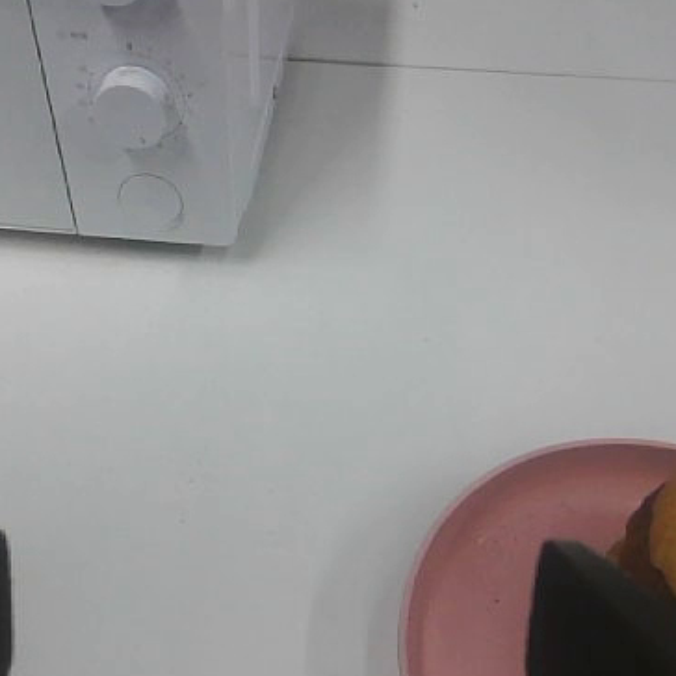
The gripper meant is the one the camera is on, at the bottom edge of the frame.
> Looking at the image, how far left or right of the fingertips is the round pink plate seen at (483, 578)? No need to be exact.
Should be 8 centimetres to the right.
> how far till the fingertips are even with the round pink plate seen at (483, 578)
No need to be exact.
22 centimetres from the fingertips.
